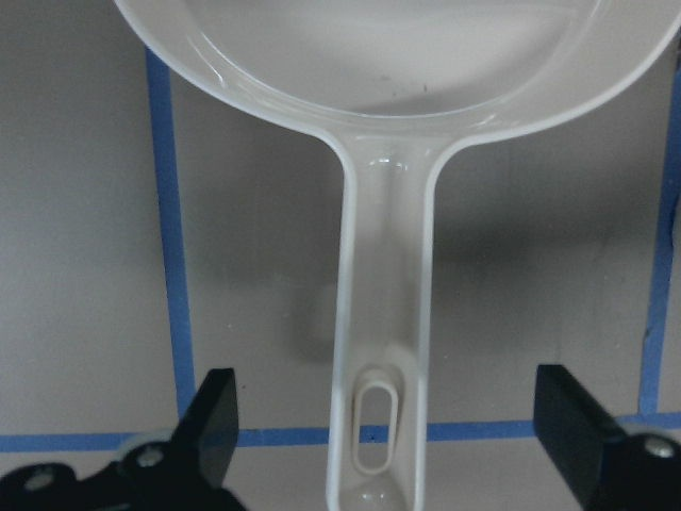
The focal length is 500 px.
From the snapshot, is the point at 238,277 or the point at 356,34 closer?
the point at 356,34

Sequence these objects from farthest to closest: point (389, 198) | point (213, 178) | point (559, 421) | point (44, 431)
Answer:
point (44, 431)
point (213, 178)
point (389, 198)
point (559, 421)

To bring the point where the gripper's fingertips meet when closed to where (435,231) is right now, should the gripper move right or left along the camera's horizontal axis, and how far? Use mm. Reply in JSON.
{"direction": "right", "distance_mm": 31}

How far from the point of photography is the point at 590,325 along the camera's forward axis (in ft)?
0.836

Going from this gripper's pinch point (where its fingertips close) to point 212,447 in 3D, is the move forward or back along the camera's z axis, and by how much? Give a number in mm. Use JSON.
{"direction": "back", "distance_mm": 41}

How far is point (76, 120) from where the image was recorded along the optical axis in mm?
228

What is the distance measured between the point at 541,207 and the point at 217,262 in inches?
6.28

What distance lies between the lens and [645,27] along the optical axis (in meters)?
0.186

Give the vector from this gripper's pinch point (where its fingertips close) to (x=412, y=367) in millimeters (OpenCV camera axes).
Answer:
(10, 0, 10)

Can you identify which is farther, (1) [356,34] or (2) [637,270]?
(2) [637,270]

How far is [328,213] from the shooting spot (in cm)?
23.9

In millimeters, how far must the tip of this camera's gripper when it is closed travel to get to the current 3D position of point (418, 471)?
35

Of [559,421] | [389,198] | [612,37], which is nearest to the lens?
[559,421]

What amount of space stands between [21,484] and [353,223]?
11.3 cm

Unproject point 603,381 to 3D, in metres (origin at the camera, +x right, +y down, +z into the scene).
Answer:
(0.134, 0.067, 0.262)

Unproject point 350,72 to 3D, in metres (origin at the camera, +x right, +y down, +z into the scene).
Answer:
(0.001, -0.081, 0.223)

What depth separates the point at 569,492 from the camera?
0.275m

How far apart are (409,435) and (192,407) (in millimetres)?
79

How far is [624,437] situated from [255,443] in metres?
0.199

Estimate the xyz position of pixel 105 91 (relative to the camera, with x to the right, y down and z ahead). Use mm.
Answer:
(-110, -74, 225)

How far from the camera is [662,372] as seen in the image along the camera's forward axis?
0.262 m

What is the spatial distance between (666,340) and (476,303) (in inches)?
4.06

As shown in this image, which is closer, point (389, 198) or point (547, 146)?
point (389, 198)

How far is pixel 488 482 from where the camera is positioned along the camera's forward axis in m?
0.272

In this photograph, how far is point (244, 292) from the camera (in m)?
0.246

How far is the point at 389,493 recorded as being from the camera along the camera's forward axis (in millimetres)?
164

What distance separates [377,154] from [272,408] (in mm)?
151
